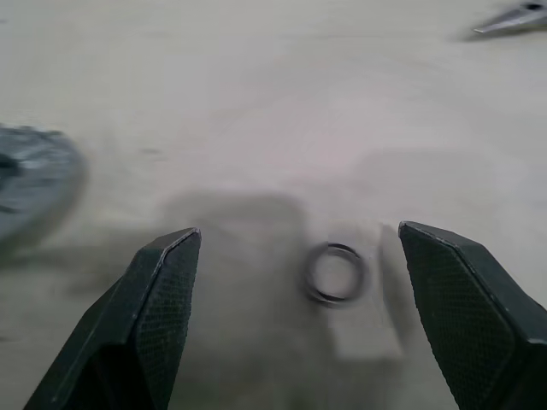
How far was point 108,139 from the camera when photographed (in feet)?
0.46

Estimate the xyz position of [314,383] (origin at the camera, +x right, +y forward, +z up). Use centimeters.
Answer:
(1.3, 9.2, -4.9)

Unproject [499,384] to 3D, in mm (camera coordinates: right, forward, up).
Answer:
(42, 61, -33)

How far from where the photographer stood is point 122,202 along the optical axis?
0.12 m

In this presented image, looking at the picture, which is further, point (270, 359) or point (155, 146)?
point (155, 146)

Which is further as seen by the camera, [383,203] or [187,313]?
[383,203]

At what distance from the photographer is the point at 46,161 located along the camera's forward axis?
12.3 centimetres

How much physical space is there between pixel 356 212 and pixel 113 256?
8.5cm

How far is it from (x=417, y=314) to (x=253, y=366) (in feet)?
0.17

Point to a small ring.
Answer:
[336, 272]

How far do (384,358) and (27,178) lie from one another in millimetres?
131

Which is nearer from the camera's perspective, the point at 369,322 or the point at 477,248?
the point at 477,248

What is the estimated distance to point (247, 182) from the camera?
0.13m

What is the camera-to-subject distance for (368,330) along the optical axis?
3.93 inches

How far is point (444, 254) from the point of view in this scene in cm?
7.5

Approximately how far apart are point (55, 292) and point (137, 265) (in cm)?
5.1

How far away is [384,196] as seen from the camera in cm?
12.5

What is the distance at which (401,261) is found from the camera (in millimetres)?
112
